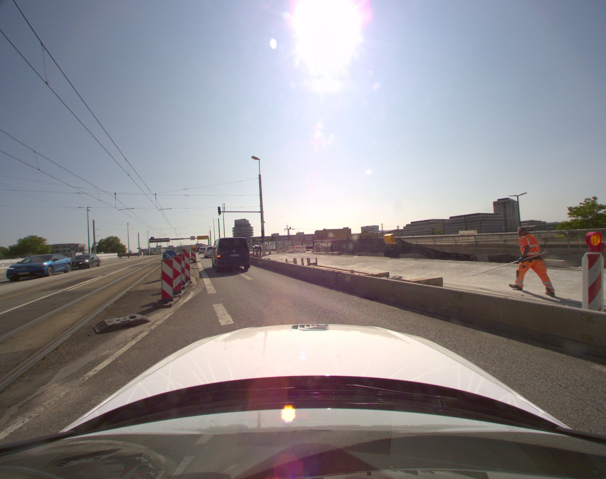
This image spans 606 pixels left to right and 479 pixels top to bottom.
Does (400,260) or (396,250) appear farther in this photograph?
(396,250)

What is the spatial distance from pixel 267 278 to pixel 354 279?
452cm

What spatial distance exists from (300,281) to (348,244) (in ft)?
44.9

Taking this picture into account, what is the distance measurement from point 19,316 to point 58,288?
5.58m

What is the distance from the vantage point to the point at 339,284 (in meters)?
7.34

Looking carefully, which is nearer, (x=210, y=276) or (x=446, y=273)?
(x=446, y=273)

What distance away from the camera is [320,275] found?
8318 millimetres

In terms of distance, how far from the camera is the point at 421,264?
1199cm

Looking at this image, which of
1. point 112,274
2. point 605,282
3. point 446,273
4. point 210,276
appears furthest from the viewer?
point 112,274

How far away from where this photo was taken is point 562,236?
31.2ft

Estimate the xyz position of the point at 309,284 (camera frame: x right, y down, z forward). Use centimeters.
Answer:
(7, 163, 810)

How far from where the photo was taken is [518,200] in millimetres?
28887

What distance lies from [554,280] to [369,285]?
19.3 ft

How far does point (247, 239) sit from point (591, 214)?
5264 centimetres

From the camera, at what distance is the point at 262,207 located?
28.0 m

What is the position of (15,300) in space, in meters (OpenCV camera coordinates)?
(-9.74, 2.07, 7.58)

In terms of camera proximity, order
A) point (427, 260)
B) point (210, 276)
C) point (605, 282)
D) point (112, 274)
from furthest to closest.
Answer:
point (112, 274), point (427, 260), point (210, 276), point (605, 282)

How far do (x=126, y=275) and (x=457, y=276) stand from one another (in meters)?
16.6

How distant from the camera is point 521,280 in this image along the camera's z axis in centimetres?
623

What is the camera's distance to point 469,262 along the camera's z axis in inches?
442

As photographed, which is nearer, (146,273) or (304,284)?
(304,284)

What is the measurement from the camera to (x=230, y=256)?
1190 cm

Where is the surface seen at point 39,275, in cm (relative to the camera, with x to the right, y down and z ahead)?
(-1806, 251, 1529)
